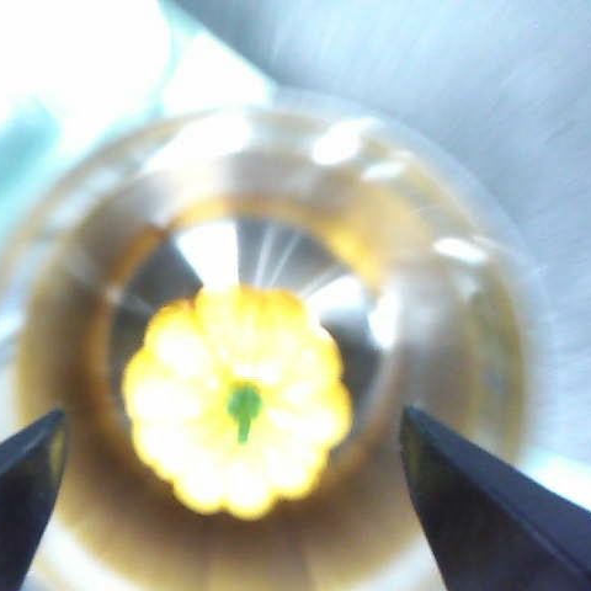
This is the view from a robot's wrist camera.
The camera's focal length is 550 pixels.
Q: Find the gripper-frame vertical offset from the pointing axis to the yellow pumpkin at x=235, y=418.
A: 1.2 in down.
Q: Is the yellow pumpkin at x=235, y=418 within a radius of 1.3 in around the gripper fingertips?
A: No.
